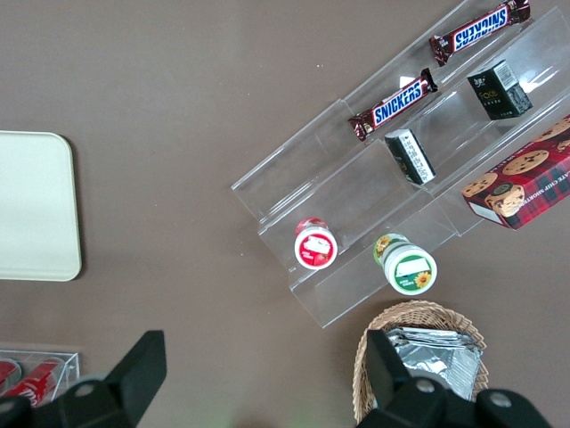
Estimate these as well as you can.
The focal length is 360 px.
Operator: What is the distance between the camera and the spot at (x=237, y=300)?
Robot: approximately 62.7 cm
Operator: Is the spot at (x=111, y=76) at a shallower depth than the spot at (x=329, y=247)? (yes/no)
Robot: no
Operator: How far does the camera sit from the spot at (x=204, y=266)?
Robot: approximately 61.5 cm
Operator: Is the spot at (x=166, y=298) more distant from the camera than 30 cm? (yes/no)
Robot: yes
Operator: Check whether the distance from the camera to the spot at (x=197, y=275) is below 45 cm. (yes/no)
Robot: no
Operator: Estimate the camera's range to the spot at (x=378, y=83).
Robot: approximately 55.3 cm
